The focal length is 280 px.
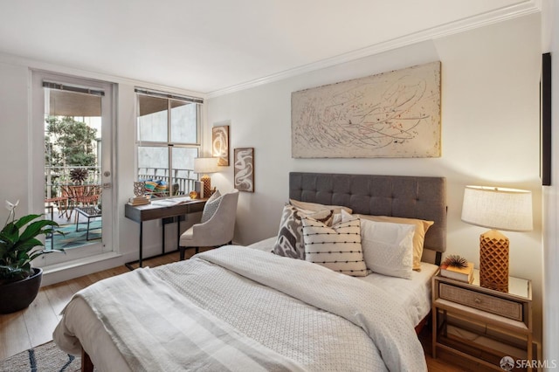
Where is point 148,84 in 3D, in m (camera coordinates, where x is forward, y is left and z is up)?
(3.79, 1.78, 1.38)

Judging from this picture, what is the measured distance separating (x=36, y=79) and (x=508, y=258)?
4.61 meters

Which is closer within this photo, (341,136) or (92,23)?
(92,23)

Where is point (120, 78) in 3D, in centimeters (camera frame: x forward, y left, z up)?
(350, 199, 135)

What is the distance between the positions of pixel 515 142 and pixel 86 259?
14.6ft

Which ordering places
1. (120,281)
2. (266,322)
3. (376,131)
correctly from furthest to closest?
(376,131), (120,281), (266,322)

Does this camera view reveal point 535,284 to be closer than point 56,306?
Yes

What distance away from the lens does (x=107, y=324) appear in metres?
1.34

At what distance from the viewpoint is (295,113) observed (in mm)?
3172

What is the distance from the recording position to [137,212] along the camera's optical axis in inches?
133

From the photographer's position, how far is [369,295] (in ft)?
4.90

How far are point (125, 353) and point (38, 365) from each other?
135cm

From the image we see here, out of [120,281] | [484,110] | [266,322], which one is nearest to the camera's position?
[266,322]

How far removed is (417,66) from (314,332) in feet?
7.10

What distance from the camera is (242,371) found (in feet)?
3.32

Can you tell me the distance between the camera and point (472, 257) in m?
2.14

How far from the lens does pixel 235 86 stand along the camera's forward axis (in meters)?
3.90

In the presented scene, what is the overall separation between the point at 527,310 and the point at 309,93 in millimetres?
2491

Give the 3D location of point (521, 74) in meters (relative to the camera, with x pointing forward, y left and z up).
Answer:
(1.89, -1.63, 0.75)

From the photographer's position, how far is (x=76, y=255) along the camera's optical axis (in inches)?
135

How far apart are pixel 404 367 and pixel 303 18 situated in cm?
222

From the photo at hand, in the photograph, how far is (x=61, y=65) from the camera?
308cm

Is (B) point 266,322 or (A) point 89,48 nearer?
(B) point 266,322
